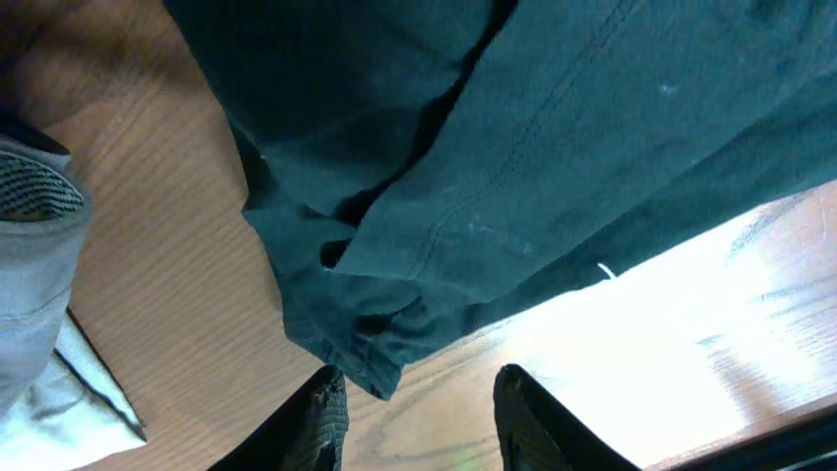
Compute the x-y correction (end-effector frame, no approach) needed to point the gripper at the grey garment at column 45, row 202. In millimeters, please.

84 millimetres to the left, 37 millimetres up

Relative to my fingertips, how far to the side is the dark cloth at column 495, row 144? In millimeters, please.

22 millimetres to the right

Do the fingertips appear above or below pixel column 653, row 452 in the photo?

above

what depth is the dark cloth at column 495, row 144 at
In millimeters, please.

123 millimetres

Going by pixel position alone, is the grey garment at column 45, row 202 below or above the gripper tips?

above

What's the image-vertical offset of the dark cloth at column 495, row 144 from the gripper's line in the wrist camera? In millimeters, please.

42 millimetres up

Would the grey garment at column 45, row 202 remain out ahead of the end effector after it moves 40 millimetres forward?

nope

